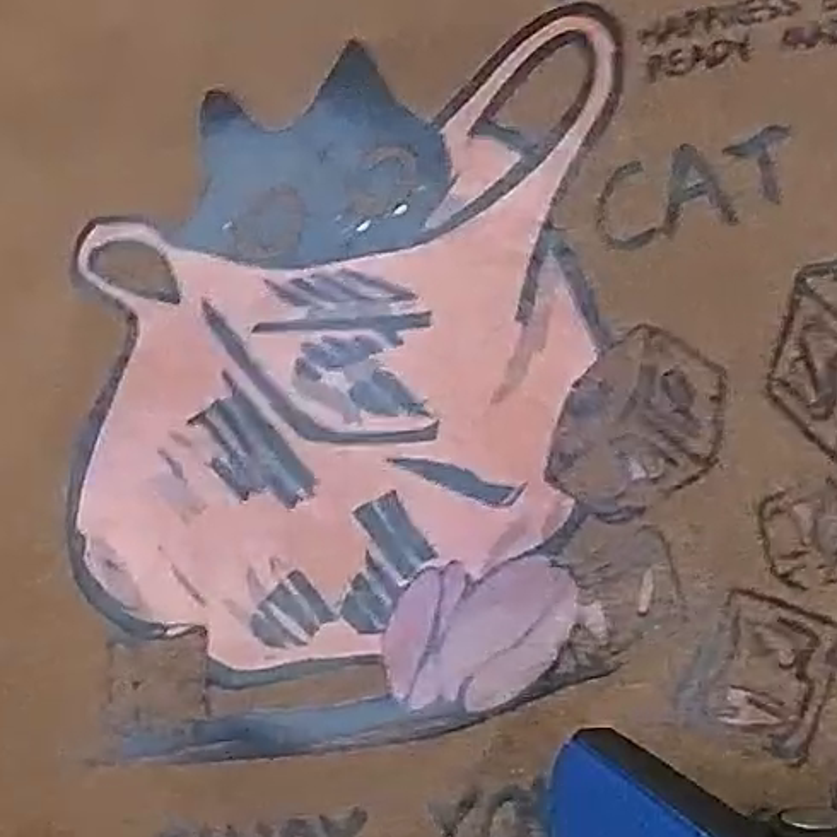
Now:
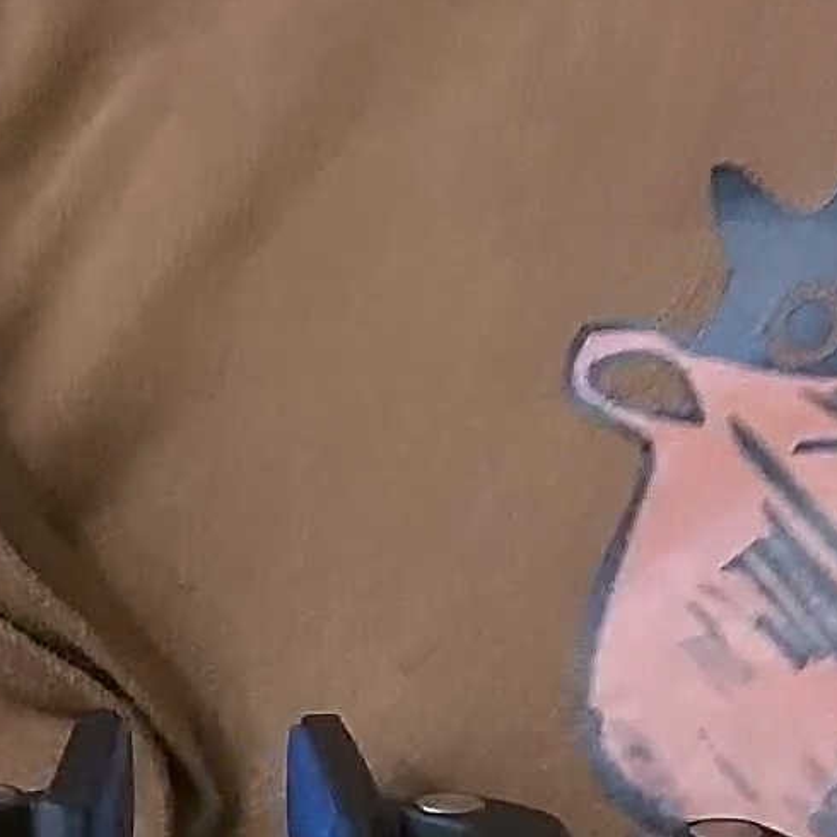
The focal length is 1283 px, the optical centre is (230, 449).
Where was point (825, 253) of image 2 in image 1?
[288, 165]
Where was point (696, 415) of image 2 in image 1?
[174, 296]
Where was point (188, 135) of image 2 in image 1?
out of view
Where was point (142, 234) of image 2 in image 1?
out of view
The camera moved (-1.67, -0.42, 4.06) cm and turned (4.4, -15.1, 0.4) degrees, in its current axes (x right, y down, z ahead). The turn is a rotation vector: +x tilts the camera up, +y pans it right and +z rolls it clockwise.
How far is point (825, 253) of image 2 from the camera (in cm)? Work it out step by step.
In image 1: (288, 165)
Lens distortion: too large to triangulate
Estimated depth ≈ 15.6 cm
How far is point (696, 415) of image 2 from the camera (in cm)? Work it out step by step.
In image 1: (174, 296)
Lens distortion: too large to triangulate
Estimated depth ≈ 16.1 cm
